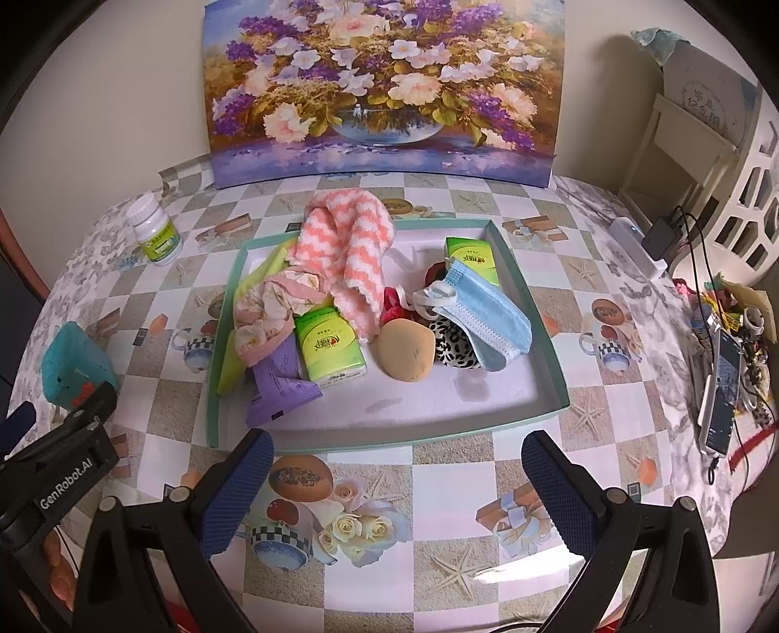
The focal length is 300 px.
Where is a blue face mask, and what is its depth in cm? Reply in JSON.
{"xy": [496, 326], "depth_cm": 21.1}
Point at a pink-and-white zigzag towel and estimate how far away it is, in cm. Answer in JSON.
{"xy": [336, 251], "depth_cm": 27.1}
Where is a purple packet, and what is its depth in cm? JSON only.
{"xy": [280, 387], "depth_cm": 20.3}
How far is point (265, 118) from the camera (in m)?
0.344
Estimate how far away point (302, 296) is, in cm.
22.0
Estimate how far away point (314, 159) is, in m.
0.404
